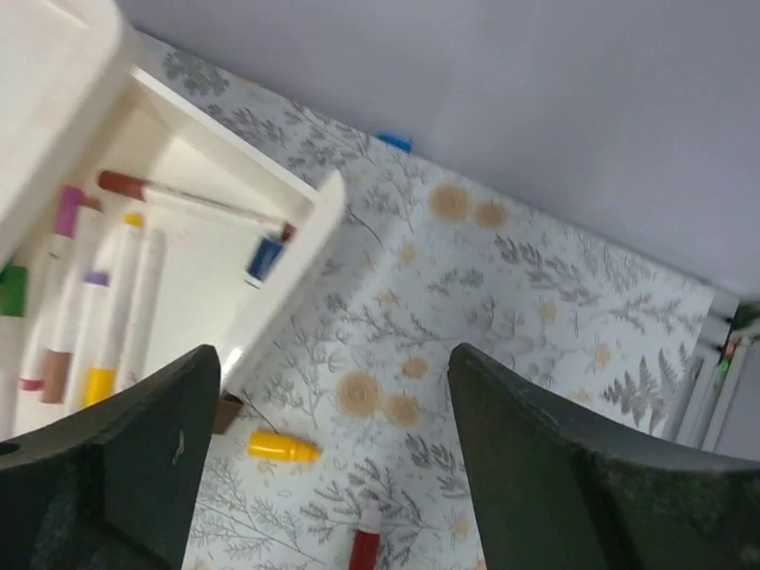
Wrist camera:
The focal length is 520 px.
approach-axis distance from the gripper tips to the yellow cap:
94 millimetres
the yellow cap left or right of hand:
Left
